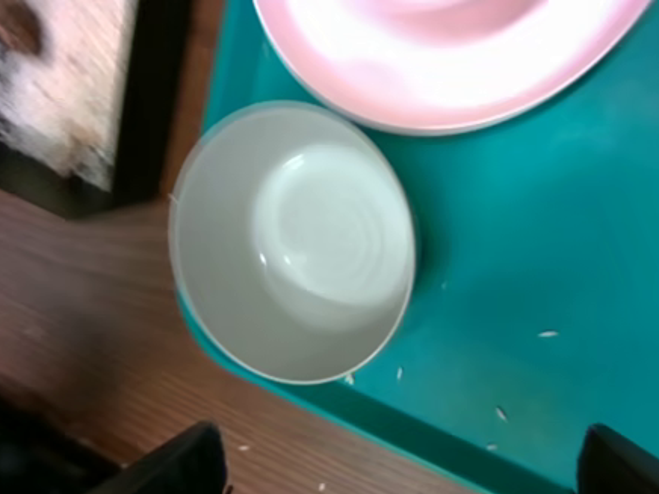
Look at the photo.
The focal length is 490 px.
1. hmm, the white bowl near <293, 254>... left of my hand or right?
Left
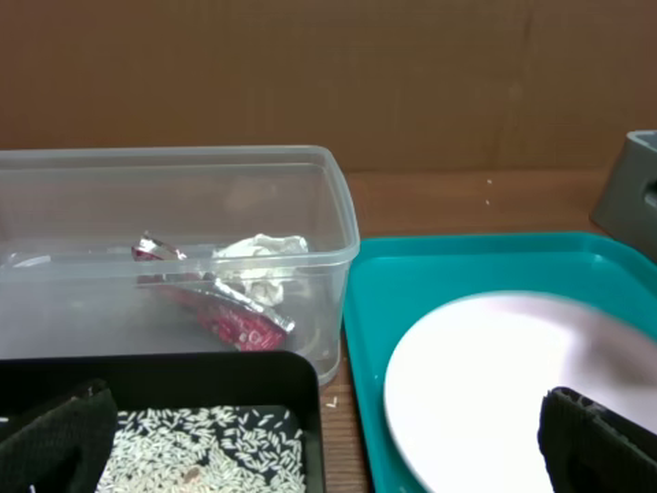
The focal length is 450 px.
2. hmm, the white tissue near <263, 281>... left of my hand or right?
Left
